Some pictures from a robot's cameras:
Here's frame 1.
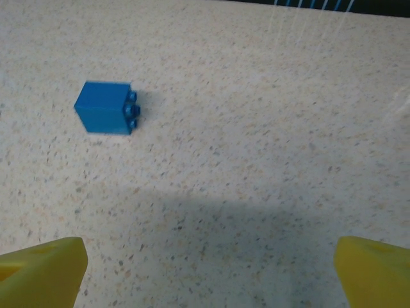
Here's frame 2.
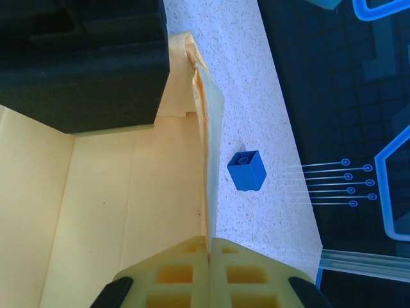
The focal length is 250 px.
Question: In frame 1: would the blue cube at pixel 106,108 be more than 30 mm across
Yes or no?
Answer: Yes

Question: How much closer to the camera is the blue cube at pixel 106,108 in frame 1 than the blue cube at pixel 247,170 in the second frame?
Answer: 104 mm

